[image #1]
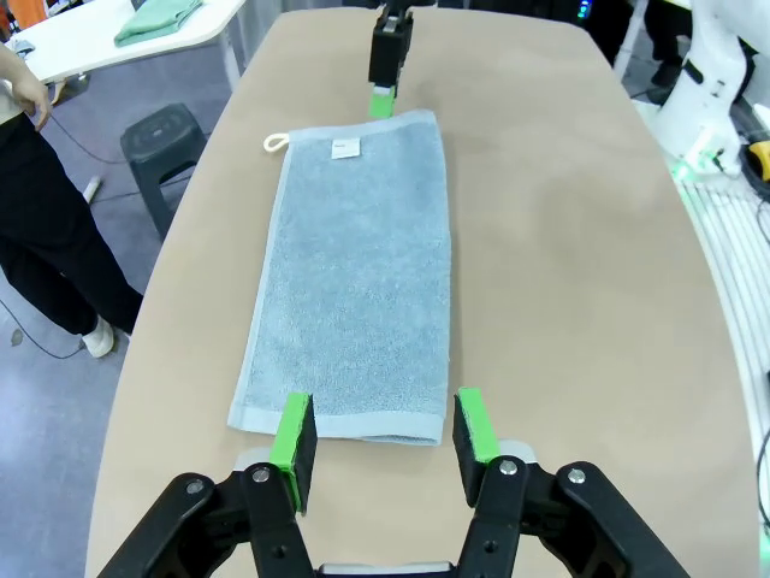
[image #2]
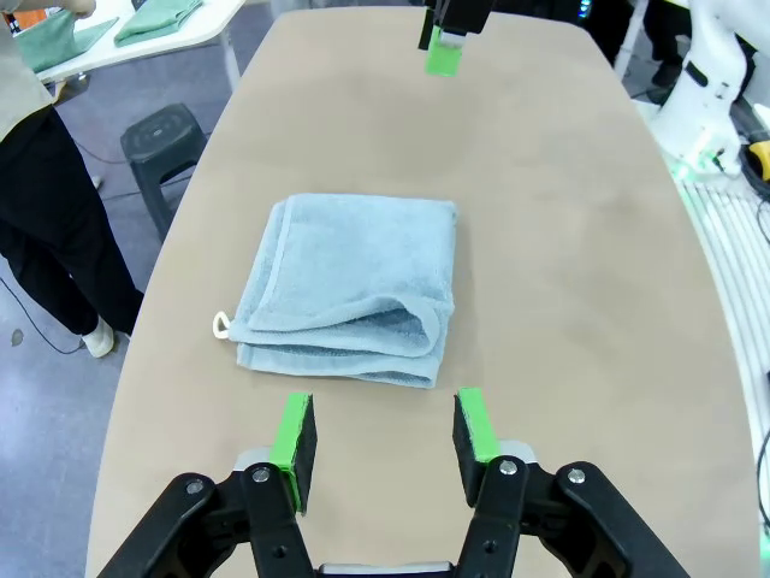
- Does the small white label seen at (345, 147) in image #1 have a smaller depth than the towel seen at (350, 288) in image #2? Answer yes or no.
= No
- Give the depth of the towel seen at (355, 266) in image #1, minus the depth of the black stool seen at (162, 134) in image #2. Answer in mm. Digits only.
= -848
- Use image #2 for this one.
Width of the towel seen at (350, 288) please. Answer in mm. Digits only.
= 184
